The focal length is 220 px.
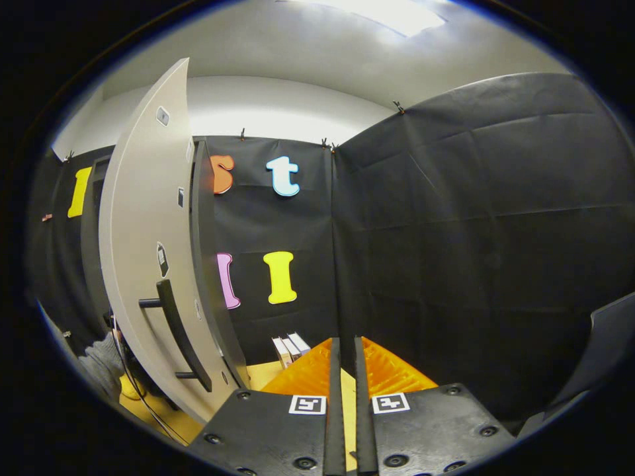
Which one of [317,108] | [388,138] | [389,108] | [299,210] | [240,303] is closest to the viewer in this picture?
[388,138]

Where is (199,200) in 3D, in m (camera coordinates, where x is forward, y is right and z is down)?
(0.408, -0.260, -0.092)

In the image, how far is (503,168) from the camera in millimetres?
406

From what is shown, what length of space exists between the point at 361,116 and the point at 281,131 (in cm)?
89.2

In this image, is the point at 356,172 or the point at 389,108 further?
the point at 389,108

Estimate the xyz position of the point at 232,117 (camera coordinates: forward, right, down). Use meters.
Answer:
(1.061, -0.560, -0.852)

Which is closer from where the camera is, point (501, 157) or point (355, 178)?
point (501, 157)

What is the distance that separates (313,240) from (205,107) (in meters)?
1.185

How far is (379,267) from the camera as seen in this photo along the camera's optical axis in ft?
2.873

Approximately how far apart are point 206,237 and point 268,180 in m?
0.643

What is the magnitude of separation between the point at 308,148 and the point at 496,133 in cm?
100.7

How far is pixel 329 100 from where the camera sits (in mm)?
1462

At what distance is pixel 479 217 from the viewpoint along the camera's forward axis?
49.4cm

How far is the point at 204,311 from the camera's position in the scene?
14.70 inches

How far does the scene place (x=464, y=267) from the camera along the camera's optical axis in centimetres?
54.0

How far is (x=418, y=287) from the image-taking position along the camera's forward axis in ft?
2.278

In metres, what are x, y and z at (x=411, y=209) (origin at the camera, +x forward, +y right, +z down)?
(0.720, 0.343, -0.123)

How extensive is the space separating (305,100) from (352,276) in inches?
58.89

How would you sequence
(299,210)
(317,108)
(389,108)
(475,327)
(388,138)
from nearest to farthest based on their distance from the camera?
(475,327), (388,138), (299,210), (317,108), (389,108)

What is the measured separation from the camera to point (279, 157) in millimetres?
1090

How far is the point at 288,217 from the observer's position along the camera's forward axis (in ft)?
3.507

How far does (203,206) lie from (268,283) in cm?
61.9

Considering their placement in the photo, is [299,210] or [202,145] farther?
[299,210]
